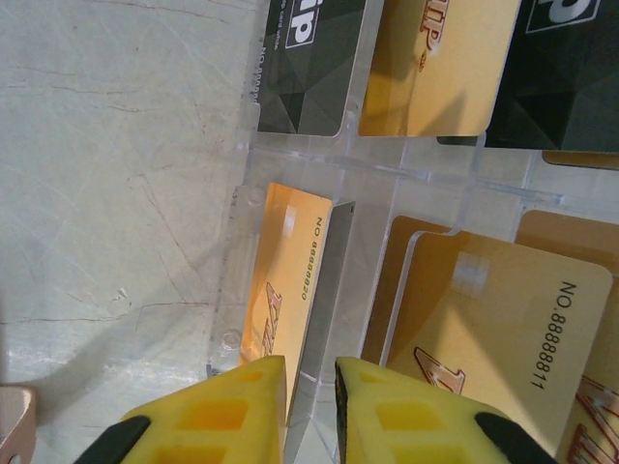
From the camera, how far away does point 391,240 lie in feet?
0.371

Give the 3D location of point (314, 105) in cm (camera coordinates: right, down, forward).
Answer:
(0.3, -3.8, 11.3)

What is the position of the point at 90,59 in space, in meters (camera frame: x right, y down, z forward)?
(-0.077, -0.062, 0.135)

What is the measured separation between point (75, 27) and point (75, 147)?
0.041 metres

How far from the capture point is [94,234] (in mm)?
146

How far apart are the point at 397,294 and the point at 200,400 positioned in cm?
6.2

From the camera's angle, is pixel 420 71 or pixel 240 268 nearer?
pixel 420 71

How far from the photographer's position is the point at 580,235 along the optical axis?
8.8 centimetres

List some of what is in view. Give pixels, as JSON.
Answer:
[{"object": "clear tray", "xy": [405, 163]}]

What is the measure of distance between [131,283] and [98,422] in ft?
0.210

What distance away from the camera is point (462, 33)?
92 millimetres

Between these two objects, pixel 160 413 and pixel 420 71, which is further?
pixel 420 71

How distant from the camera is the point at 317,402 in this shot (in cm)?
17.3

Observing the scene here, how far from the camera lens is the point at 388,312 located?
0.112 meters

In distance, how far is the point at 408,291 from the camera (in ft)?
0.355

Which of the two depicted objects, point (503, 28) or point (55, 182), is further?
point (55, 182)

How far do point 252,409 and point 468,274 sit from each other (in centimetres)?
6.2

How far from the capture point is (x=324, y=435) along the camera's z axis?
0.585 ft
